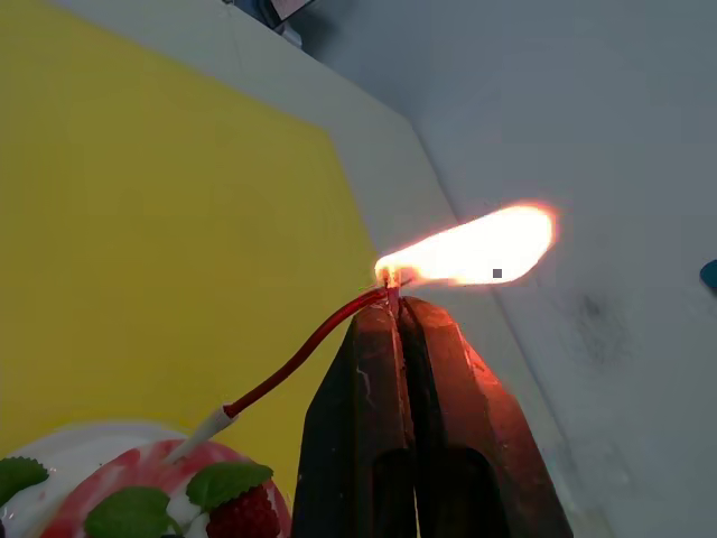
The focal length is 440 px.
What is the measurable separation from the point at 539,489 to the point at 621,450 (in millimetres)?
584

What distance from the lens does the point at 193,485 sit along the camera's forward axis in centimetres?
12.5

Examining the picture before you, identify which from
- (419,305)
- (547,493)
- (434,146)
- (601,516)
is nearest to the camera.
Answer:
(547,493)

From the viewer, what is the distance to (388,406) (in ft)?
0.21

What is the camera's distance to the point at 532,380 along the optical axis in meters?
0.60

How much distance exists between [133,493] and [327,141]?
440mm

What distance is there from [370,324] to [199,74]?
388 mm

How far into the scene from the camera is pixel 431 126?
2.612 feet

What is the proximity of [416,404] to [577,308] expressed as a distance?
0.59 m

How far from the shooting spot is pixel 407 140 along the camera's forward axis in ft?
2.46

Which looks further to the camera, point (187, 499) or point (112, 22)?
point (112, 22)

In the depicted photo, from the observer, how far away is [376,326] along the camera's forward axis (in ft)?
0.26

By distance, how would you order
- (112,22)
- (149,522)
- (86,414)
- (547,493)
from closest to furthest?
1. (547,493)
2. (149,522)
3. (86,414)
4. (112,22)

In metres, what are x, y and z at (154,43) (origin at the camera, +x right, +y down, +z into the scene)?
(-0.172, -0.186, 0.364)

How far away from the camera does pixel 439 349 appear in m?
0.07

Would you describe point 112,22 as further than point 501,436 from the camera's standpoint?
Yes

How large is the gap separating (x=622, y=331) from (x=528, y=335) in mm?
121

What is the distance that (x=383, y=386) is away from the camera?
0.217 ft

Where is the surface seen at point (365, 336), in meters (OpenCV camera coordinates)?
(0.001, 0.012, 0.076)

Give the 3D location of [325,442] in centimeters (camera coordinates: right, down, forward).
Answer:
(-0.5, 2.5, 6.2)

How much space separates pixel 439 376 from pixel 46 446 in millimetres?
157

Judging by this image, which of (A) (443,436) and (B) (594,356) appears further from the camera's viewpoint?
(B) (594,356)

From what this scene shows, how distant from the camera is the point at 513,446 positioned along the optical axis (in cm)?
6.1
